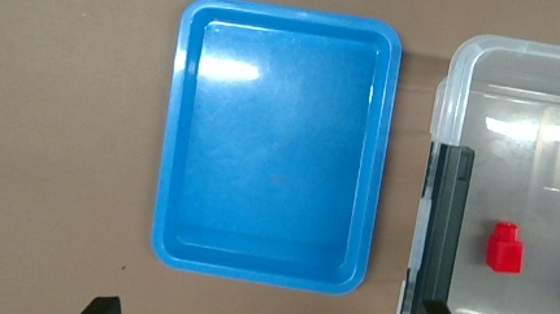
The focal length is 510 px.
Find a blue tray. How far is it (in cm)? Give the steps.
Location: (285, 91)
Edges: (255, 281), (294, 10)
Apparent size = √((294 - 255)² + (281 - 10)²) = 274 px
Actual size ≈ 33.0 cm
Distance = focal length · actual size / apparent size = 510 · 33.0 / 274 = 61.4 cm
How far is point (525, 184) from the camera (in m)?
0.623
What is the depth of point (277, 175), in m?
0.632
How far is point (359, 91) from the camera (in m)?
0.622
